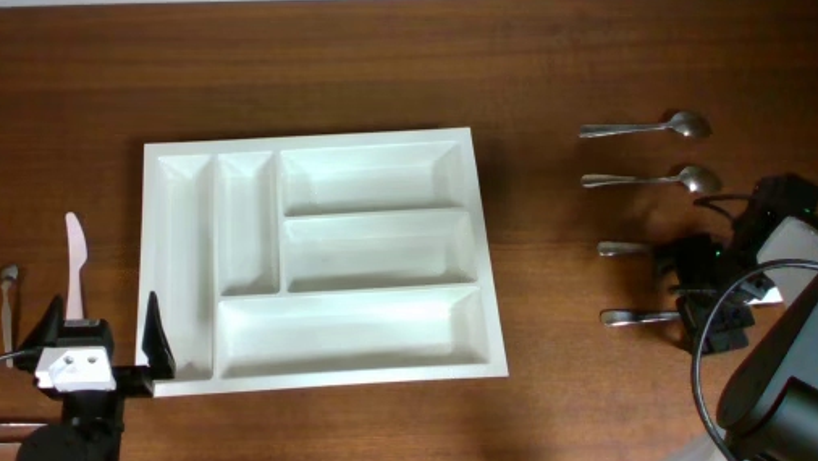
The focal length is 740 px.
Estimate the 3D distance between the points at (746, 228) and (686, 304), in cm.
16.5
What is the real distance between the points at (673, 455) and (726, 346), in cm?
27.1
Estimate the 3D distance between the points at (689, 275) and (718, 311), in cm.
4.9
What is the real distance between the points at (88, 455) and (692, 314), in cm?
65.5
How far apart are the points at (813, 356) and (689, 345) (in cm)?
38.1
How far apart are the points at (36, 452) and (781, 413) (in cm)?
54.6
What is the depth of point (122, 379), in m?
0.690
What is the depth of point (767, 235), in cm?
67.6
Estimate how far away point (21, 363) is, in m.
0.697
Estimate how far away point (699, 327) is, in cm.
82.2
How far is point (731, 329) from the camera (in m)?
0.822
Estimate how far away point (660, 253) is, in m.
0.881
